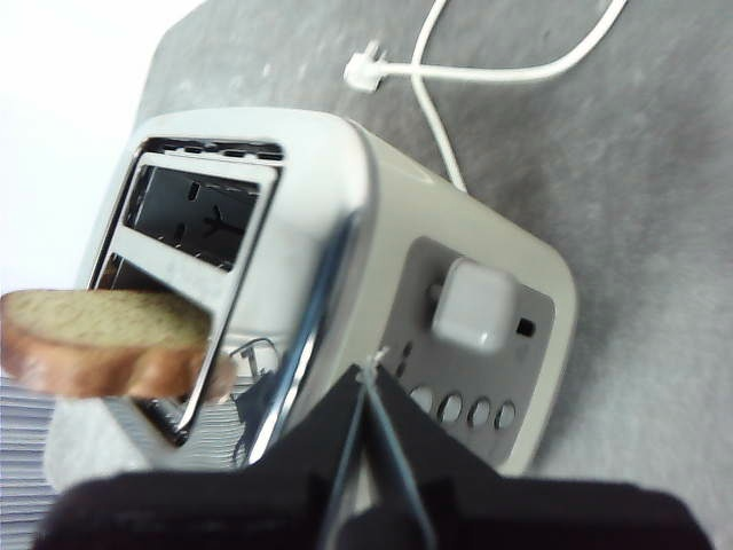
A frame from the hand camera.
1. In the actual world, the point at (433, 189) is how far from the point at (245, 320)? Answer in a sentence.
The vector from the point at (433, 189) to the point at (245, 320) has a length of 8 centimetres.
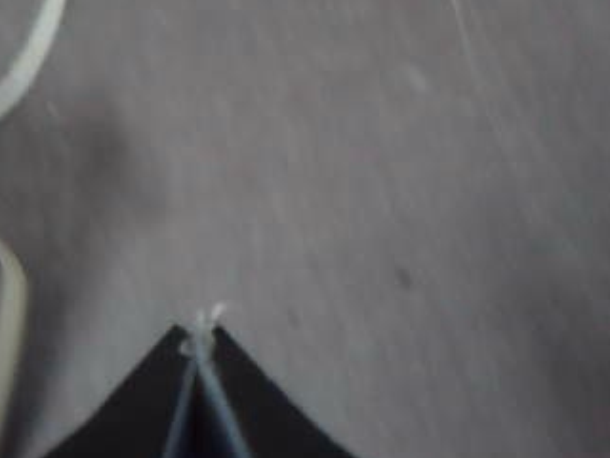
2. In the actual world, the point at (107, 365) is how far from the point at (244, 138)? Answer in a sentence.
The vector from the point at (107, 365) to the point at (244, 138) has a length of 15 centimetres.
